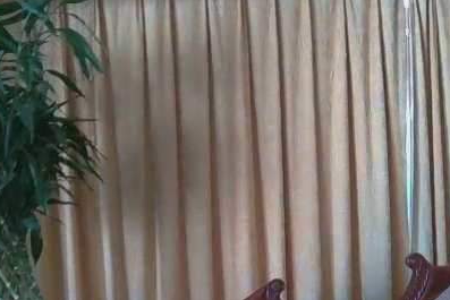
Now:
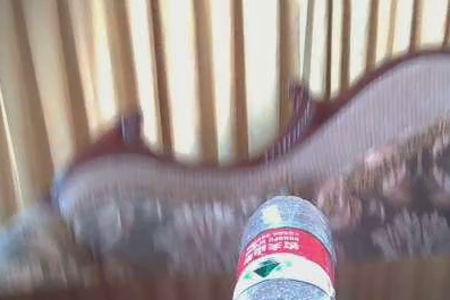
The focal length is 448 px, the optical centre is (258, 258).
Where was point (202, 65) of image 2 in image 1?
[323, 240]
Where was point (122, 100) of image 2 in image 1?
[255, 270]
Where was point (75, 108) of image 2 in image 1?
[215, 277]
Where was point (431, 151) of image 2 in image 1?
out of view
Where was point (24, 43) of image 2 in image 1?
[182, 229]
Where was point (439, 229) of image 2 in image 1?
out of view
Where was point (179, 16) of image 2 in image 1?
[305, 204]
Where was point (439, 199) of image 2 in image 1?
out of view
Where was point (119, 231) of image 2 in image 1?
out of view
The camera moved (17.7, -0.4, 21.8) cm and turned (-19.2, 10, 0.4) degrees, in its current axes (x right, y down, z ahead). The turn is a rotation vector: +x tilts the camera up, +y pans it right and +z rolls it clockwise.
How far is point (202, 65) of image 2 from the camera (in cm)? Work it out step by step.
In image 1: (323, 240)
Lens distortion: small
With the camera's turn undone = (323, 240) rotated by (19.2, -10, -0.4) degrees = (245, 82)
Shift in x = 245 − 202 = 43 px
Pixels from centre = 245 − 258 = -13 px
Depth = (focal length × move right − pixels from centre × move ahead) / shift = (448 × 17.7 − (-13) × 21.8) / 43 = (7929.6 − (-283.4)) / 43 = 8213 / 43 = 191.0 cm
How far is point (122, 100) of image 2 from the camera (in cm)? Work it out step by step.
In image 1: (255, 270)
Lens distortion: small
With the camera's turn undone = (255, 270) rotated by (19.2, -10, -0.4) degrees = (173, 114)
Shift in x = 173 − 122 = 51 px
Pixels from centre = 173 − 258 = -85 px
Depth = (focal length × move right − pixels from centre × move ahead) / shift = (448 × 17.7 − (-85) × 21.8) / 51 = (7929.6 − (-1853)) / 51 = 9782.6 / 51 = 191.8 cm
